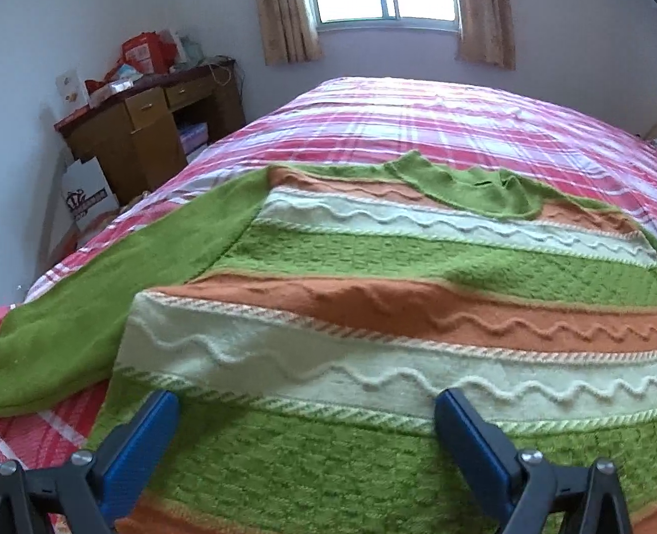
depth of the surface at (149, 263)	0.180 meters
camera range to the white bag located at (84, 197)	1.268 meters
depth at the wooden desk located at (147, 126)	1.210 meters
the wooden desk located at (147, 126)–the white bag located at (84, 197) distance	0.539 meters
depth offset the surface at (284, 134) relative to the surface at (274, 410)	0.297 meters
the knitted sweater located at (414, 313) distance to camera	0.137 meters
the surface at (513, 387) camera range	0.107 meters
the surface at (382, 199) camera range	0.230 meters
